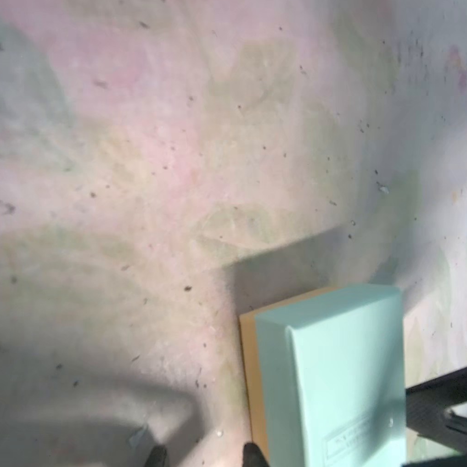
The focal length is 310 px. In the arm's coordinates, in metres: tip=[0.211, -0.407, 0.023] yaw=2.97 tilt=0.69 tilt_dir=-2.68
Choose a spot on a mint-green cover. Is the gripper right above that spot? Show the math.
Mint-green cover: pixel (330, 340)
Spot straight below the gripper: (195, 438)
Offset right in the picture ~ 0.027 m
Offset up in the picture ~ 0.032 m
Picture right, in the arm's axes = (cos(yaw), sin(yaw)) = (cos(2.97), sin(2.97)) = (-0.985, 0.171)
Picture up, in the arm's axes = (-sin(yaw), cos(yaw)) = (-0.171, -0.985)
Move = offset right * picture right + offset up * picture up = 0.027 * (-0.985, 0.171) + 0.032 * (-0.171, -0.985) = (-0.032, -0.027) m
Target = tip + move = (0.211, -0.407) + (-0.032, -0.027) = (0.179, -0.434) m
Distance to move = sqrt((-0.032)**2 + (-0.027)**2) = 0.042 m
Lined up (within 0.02 m)? 0.042 >= 0.02, so no
